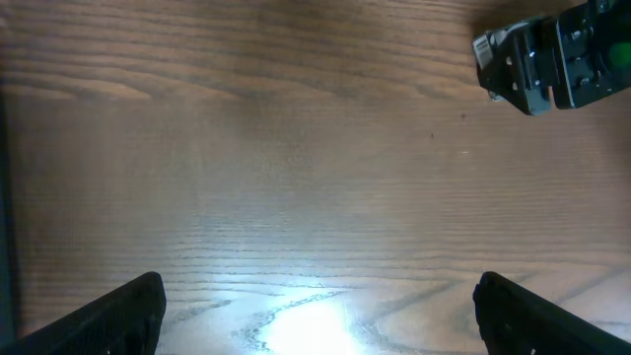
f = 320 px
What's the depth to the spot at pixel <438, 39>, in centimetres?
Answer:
about 30.8 centimetres
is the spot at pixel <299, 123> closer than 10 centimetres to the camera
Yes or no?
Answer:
no
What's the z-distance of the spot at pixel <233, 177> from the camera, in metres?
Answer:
about 0.288 metres
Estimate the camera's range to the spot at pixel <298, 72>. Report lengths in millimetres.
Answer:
about 292 millimetres
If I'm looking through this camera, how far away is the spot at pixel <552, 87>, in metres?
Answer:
about 0.235 metres
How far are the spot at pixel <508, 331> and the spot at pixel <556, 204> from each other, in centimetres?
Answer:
about 32.4 centimetres
